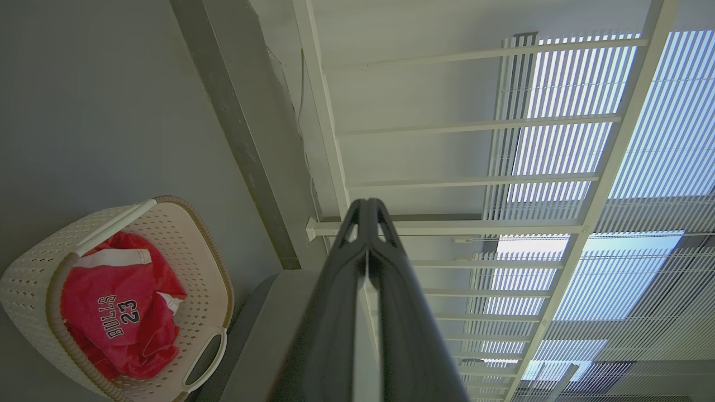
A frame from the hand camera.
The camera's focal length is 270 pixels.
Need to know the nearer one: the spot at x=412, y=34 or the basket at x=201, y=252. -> That would be the basket at x=201, y=252.
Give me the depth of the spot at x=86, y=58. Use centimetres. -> Close to 40.0 cm.
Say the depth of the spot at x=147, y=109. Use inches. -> It's 19.8 in away.
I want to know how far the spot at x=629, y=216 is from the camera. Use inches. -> The camera is 40.9 in from the spot at x=629, y=216.
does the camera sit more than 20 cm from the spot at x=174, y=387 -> yep
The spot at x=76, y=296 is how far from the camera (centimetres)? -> It's 31.6 cm away.
